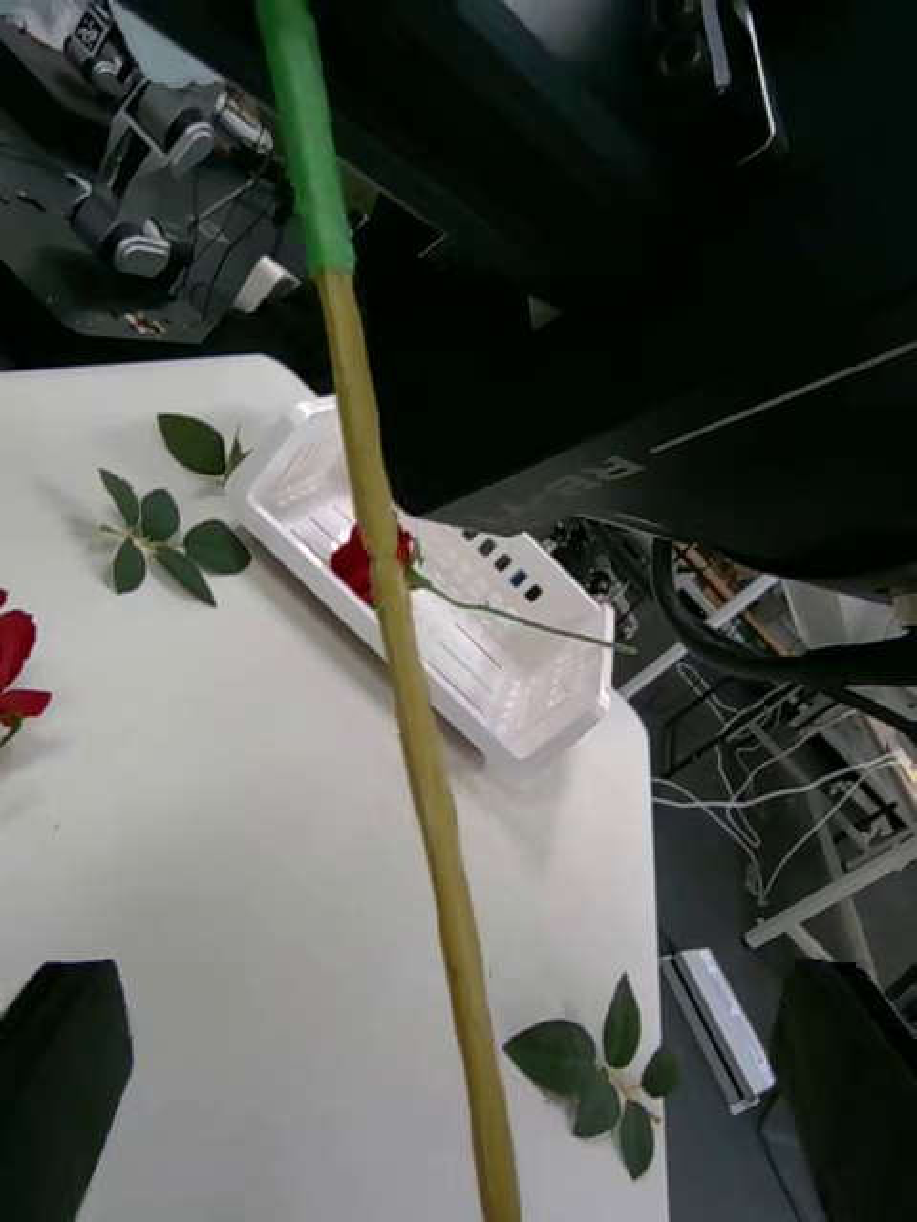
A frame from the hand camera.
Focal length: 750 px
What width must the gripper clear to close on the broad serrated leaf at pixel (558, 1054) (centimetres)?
~5.2 centimeters.
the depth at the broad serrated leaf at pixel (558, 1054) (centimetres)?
~48.2 centimeters.
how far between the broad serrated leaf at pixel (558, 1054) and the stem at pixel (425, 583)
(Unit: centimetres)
~41.2 centimeters.
